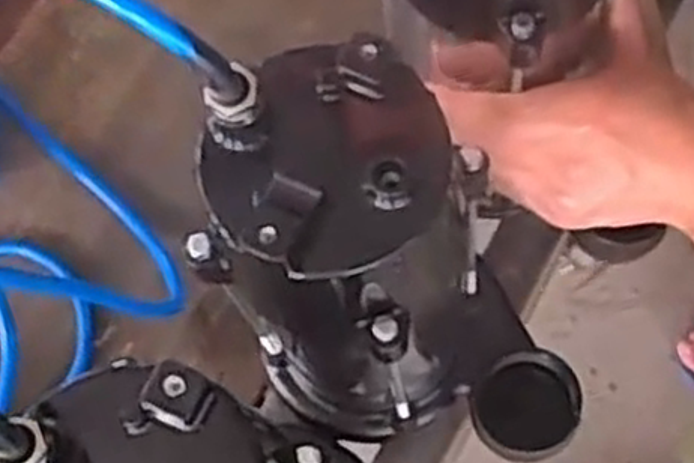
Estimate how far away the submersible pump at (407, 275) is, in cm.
44.9
